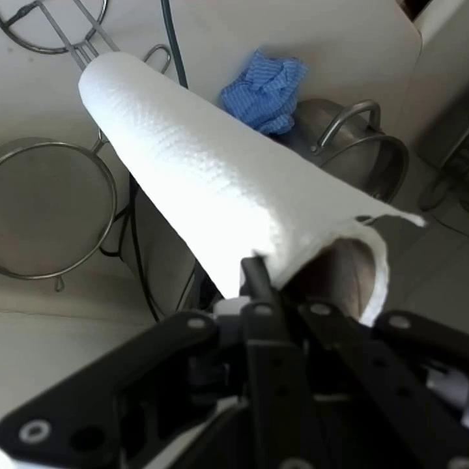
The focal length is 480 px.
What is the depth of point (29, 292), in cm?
68.1
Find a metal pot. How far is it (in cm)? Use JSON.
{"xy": [339, 141], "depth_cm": 67.4}
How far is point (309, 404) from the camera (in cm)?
8.6
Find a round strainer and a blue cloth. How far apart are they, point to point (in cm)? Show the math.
Round strainer: at (37, 206), depth ≈ 65.1 cm
Blue cloth: at (257, 98), depth ≈ 66.5 cm
Gap in the image plane ≈ 33.8 cm
Depth gap = 66.5 − 65.1 = 1.4 cm
Distance = √(gap in the image plane² + depth gap²) = √(33.8² + 1.4²) = 33.8 cm
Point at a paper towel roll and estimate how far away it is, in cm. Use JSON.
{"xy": [245, 199], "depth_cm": 16.9}
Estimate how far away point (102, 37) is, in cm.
55.1
